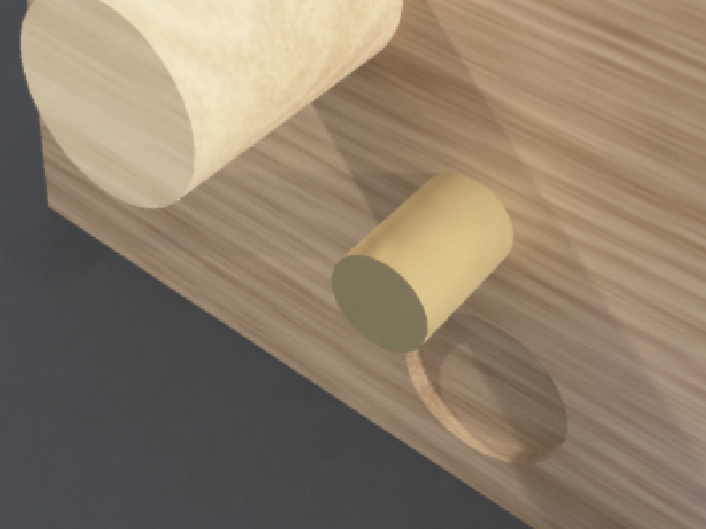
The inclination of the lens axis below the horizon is 45 degrees.
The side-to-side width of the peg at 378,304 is 1 inch.
